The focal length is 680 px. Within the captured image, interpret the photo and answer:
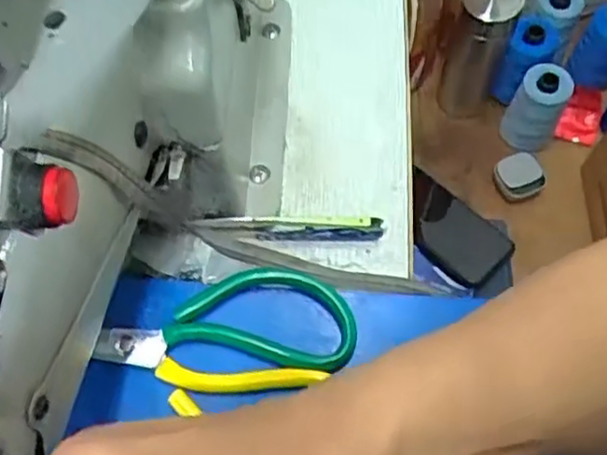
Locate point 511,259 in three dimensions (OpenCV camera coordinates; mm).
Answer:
(248, 38, 816)

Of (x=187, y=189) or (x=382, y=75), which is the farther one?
(x=382, y=75)

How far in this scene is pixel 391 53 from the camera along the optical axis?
0.517 m

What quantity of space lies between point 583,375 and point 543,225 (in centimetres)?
61.0

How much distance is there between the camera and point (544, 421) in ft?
0.864

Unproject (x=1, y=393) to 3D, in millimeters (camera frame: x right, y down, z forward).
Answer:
(-105, 58, 234)

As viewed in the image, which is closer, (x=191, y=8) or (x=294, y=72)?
(x=191, y=8)

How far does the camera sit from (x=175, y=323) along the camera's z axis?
374mm

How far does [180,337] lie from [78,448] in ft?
0.555

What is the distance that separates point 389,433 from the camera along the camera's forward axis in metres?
0.227

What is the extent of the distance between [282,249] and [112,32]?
187mm

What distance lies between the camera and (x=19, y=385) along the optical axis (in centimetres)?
24.0

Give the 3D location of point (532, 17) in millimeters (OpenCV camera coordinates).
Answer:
(259, -238, 775)

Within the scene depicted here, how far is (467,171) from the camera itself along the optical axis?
0.883 meters

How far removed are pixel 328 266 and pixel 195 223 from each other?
0.086 meters

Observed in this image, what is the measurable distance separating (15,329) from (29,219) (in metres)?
0.085

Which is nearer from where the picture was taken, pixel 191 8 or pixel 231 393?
pixel 191 8

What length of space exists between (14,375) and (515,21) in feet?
2.059

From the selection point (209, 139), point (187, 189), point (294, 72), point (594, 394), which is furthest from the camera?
point (294, 72)

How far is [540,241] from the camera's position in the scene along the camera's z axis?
82.8 centimetres

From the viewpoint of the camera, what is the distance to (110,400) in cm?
37.1

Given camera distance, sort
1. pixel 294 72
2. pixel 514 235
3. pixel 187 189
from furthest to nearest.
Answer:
1. pixel 514 235
2. pixel 294 72
3. pixel 187 189

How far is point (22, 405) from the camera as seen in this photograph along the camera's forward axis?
0.240 metres
